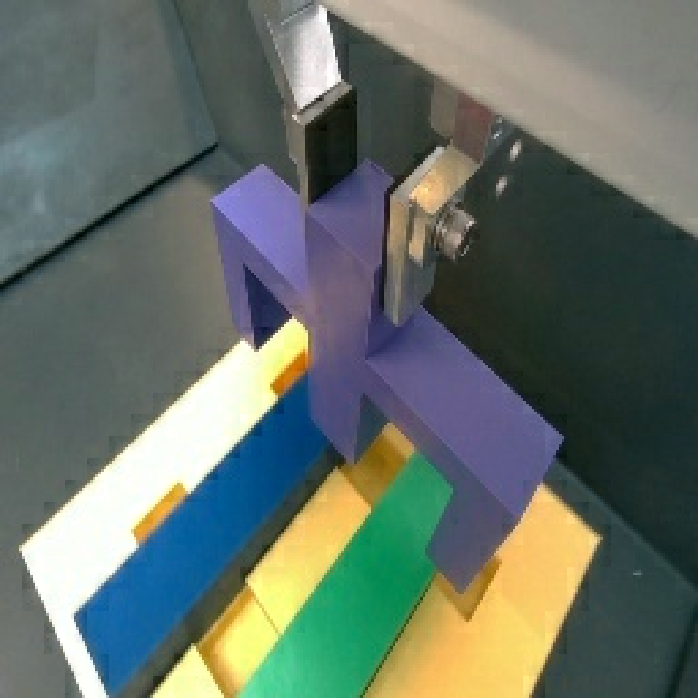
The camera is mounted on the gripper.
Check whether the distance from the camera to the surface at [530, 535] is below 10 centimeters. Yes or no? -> No
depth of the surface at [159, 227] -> About 43.3 centimeters
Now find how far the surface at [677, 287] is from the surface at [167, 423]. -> About 30.9 centimeters
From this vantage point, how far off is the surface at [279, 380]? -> About 29.1 centimeters
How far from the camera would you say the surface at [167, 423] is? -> About 27.0 centimeters
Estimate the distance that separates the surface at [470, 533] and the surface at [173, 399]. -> About 26.0 centimeters
